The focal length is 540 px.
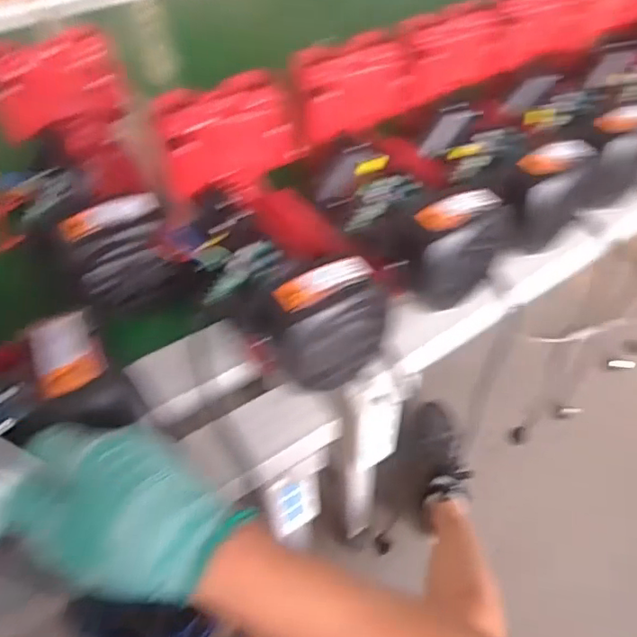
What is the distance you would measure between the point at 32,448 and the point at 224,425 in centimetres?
17.5

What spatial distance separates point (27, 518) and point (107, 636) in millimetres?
877

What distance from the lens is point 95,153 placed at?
24.00 inches

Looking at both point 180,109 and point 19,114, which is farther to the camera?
point 19,114

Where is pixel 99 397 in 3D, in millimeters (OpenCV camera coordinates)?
(-160, 57, 415)

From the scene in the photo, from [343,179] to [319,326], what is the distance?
7.30 inches

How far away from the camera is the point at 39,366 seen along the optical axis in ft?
1.325

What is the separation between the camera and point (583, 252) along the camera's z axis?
638 millimetres

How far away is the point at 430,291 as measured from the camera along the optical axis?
0.541 meters

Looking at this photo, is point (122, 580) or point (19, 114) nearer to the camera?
point (122, 580)

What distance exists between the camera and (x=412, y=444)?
3.875 feet

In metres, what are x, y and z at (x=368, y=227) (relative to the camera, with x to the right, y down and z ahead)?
(0.051, -0.091, 0.529)

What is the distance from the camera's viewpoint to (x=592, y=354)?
1.153 m

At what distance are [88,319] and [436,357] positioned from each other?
0.333 metres

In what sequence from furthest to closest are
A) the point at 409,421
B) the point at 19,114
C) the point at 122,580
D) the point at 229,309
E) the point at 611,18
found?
the point at 409,421, the point at 611,18, the point at 19,114, the point at 229,309, the point at 122,580

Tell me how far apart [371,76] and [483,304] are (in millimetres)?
268

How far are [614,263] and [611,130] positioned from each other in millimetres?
970

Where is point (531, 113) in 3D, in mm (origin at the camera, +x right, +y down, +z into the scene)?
(261, -251, 636)

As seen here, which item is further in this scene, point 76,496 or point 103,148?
point 103,148

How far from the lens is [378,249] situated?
53.7cm

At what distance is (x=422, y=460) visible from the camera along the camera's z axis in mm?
1188

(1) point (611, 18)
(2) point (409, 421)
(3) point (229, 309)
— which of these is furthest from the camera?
(2) point (409, 421)

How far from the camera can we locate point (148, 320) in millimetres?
560
